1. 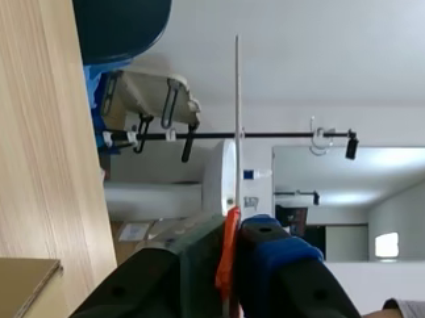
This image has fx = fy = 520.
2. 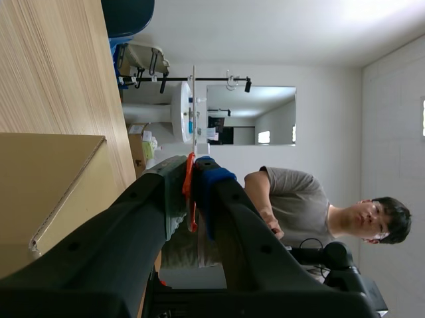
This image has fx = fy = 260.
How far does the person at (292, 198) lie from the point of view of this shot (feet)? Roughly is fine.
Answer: 4
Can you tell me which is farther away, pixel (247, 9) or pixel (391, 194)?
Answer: pixel (391, 194)
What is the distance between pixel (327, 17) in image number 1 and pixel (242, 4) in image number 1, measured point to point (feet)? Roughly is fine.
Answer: 1
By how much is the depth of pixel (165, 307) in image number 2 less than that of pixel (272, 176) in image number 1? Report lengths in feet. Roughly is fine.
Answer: 5
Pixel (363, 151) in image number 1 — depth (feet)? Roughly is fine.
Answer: 8
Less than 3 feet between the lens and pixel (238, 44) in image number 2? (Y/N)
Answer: N
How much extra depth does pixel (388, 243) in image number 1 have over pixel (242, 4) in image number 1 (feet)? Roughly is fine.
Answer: 3
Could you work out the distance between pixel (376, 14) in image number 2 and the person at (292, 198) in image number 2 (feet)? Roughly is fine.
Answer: 4
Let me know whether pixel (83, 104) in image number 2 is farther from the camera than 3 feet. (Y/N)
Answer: N
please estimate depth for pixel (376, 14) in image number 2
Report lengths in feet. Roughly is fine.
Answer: 5
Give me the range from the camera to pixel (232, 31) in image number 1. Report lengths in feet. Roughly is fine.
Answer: 6
